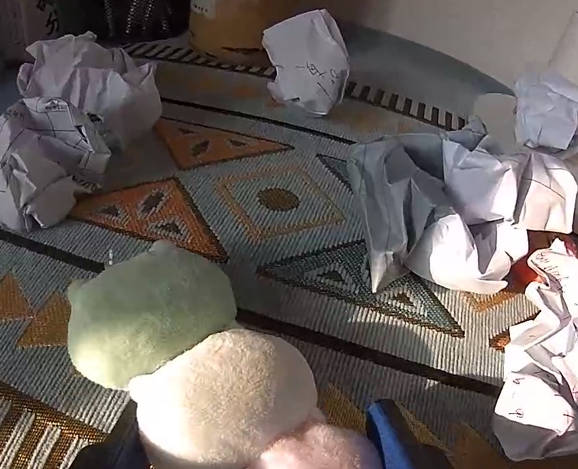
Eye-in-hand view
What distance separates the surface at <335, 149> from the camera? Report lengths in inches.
9.2 inches or so.
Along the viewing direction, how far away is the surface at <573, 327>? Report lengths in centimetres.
The surface at <573, 327> sits about 11.5 centimetres away.
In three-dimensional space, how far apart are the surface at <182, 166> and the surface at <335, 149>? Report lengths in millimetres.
Looks like 85 millimetres.
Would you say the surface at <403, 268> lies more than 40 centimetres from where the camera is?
no
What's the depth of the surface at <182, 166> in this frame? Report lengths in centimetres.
Looks like 20.6 centimetres.
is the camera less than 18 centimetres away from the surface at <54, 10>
no
